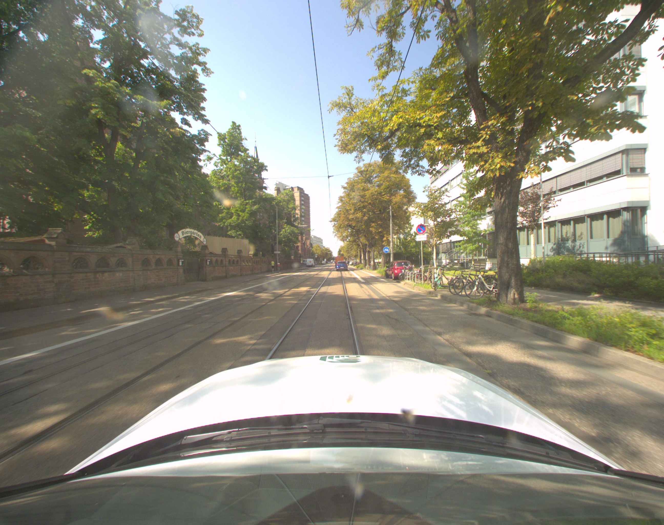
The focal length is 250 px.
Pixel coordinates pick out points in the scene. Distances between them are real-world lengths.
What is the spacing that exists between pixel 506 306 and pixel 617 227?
45.4 ft

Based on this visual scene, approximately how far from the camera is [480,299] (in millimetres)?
8133

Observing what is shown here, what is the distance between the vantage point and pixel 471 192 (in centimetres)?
921

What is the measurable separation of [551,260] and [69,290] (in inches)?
829

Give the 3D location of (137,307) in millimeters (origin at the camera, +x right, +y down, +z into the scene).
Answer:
(-7848, 1792, 9777)

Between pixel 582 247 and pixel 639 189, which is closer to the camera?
pixel 639 189

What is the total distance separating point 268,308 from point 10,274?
8476mm

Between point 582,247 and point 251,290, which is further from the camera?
point 582,247

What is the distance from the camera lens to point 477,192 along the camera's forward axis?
9.36 meters

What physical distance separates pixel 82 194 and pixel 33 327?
1327cm

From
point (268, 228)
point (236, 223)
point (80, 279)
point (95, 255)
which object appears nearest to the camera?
point (80, 279)

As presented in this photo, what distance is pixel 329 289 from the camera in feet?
42.8

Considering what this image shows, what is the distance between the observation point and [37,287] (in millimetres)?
8820

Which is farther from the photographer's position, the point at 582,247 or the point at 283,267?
the point at 283,267

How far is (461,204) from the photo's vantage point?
23.2 meters

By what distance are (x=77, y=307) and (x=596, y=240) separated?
26.0 metres

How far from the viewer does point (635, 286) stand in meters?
8.33

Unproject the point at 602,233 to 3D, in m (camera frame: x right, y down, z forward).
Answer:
(15.99, -1.63, 14.92)

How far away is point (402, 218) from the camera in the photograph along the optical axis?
29.2m

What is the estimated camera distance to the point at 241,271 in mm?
27019

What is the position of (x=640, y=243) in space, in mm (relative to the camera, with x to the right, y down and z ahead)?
(16398, -937, 13426)

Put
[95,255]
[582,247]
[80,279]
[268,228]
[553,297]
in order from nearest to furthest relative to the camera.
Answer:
[553,297], [80,279], [95,255], [582,247], [268,228]

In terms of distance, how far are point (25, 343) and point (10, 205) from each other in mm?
11665
